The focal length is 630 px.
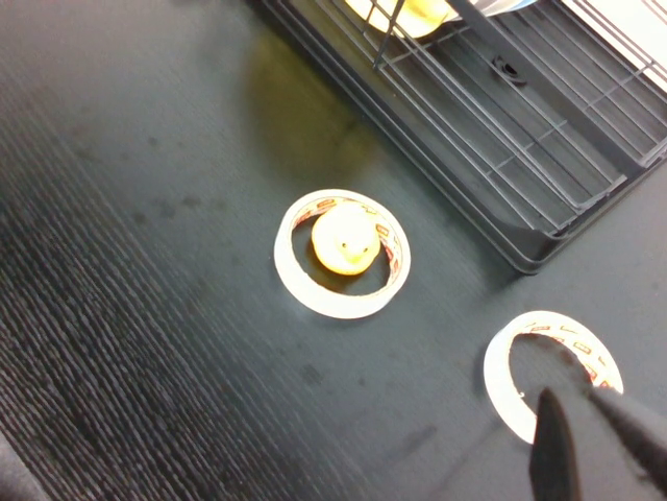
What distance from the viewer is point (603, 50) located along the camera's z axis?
0.67 metres

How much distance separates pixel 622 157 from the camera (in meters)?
0.39

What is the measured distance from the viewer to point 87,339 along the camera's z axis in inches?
14.70

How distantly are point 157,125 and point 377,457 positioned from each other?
0.908ft

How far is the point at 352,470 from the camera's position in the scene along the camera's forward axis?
38.2 centimetres

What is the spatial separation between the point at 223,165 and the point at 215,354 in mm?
146

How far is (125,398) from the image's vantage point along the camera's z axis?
0.36 m

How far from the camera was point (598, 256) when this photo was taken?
0.53 metres

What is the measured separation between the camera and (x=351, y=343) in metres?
0.42

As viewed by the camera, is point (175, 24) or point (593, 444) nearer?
point (593, 444)

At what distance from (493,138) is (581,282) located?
140 mm

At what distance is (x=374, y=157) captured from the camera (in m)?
0.51

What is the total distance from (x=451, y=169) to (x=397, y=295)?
4.78 inches

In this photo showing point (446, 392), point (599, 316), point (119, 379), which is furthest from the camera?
point (599, 316)

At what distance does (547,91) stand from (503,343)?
0.552 ft

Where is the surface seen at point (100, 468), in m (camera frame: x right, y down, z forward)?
(-0.124, 0.109, 0.343)

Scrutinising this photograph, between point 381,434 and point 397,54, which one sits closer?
point 381,434

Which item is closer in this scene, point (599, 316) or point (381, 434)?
point (381, 434)

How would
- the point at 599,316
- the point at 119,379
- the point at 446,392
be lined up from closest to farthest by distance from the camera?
the point at 119,379 < the point at 446,392 < the point at 599,316

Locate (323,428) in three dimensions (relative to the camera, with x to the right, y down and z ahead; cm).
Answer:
(-0.5, 10.1, 38.9)

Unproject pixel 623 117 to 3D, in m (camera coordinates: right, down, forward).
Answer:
(0.285, -0.143, 0.622)

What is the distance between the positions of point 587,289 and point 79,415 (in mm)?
383

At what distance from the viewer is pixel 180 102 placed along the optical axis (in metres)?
0.48
